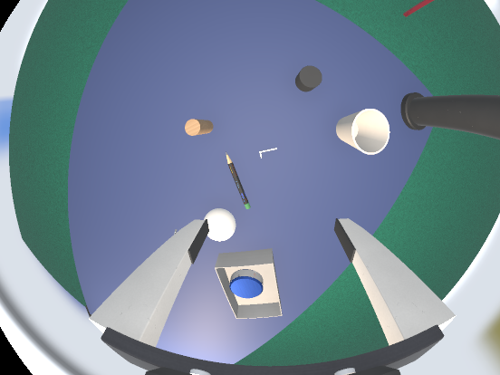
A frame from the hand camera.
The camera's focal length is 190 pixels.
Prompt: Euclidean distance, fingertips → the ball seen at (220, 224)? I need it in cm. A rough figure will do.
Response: 25 centimetres

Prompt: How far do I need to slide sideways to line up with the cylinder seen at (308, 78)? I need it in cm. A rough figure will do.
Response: Right: 6 centimetres

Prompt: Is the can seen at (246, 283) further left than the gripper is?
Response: Yes

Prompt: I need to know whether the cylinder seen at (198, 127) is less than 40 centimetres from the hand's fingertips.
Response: Yes

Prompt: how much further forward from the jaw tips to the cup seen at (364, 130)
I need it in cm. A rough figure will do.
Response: 25 centimetres

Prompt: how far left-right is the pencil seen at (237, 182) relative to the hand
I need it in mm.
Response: Left: 65 millimetres

